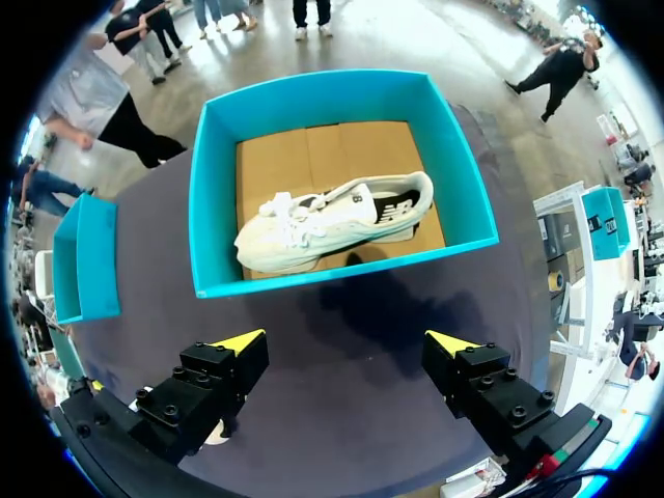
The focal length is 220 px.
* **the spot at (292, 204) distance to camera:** 10 inches
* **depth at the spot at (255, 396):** 13 inches
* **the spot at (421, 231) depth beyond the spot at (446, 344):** 11 inches
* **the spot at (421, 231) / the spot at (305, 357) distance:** 11 inches
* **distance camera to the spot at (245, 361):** 3 inches
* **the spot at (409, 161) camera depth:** 15 inches
